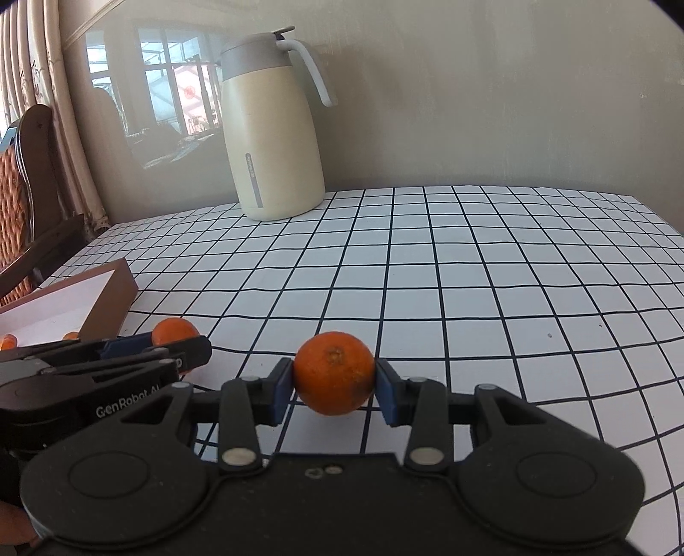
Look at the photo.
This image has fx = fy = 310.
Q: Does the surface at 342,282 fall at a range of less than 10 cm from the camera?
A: no
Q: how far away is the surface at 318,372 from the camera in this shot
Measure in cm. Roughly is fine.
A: about 12 cm
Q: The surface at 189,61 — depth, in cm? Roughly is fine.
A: about 43 cm
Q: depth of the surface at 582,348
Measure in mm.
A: about 172 mm
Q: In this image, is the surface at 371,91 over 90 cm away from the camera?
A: no
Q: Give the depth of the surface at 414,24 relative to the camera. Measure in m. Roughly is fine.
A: about 0.35 m
